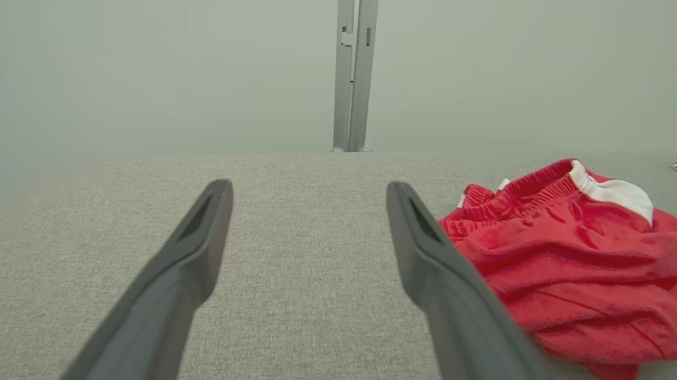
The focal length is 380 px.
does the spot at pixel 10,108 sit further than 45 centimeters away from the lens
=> Yep.
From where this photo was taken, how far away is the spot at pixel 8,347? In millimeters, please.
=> Roughly 227 millimeters.
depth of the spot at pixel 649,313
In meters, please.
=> Roughly 0.222 meters.
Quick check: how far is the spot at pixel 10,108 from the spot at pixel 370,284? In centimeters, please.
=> Roughly 88.0 centimeters.
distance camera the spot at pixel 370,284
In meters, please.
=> Roughly 0.296 meters.
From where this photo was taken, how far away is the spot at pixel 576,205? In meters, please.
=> Roughly 0.288 meters.
